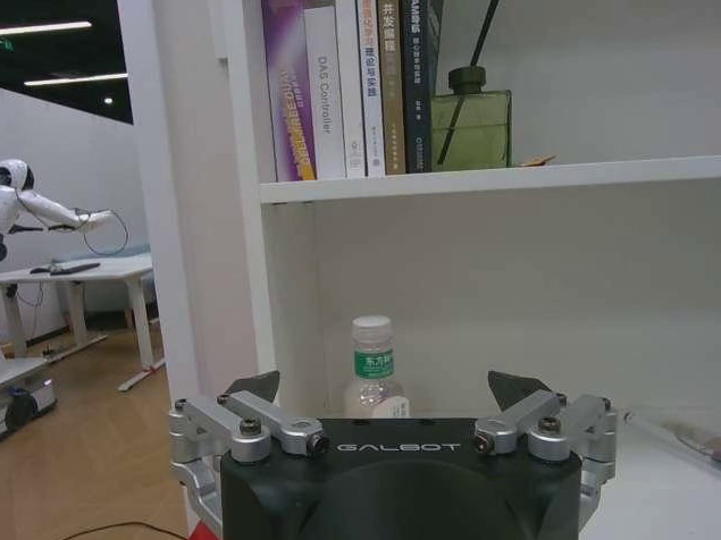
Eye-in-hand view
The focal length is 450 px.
Operator: Give me the depth of point (283, 212). Answer in millimetres. A rough figure will do.
Robot: Around 492 millimetres.
Operator: Give me the depth of point (303, 207). Answer in millimetres. A rough figure will do.
Robot: Around 588 millimetres.
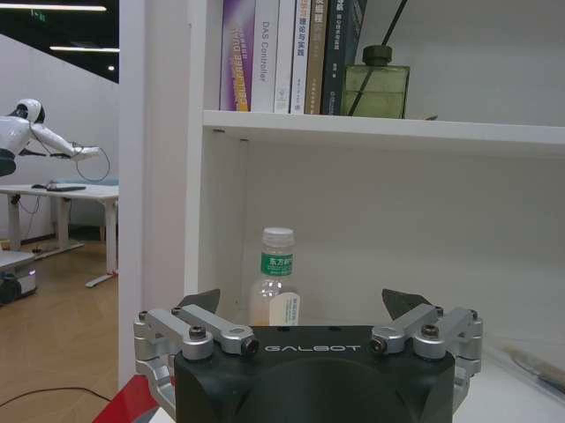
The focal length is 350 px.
Operator: Give me the depth of point (536, 172). Answer in millimetres. A rough figure will do.
Robot: Around 588 millimetres.
Operator: Give me the depth of point (232, 262). Answer in millimetres. A rough figure will do.
Robot: Around 599 millimetres.
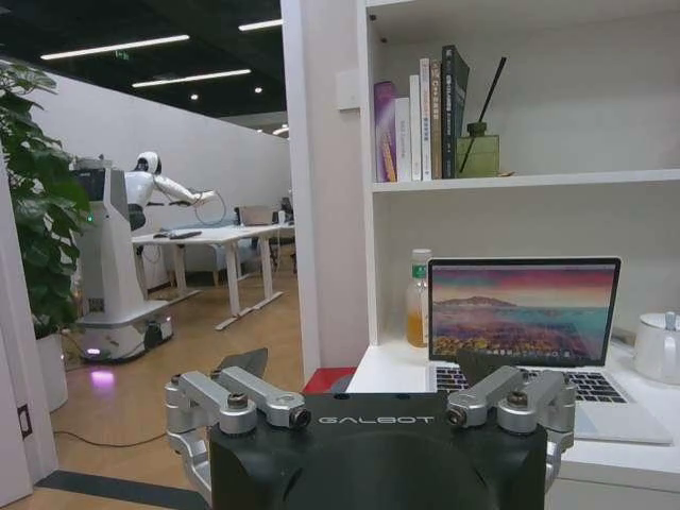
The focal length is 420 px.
Operator: Give me the depth of point (191, 147). Answer in millimetres. A rough figure will do.
Robot: Around 5151 millimetres.
Operator: Give me the depth of point (150, 241). Answer in millimetres. A rough figure will do.
Robot: Around 3476 millimetres.
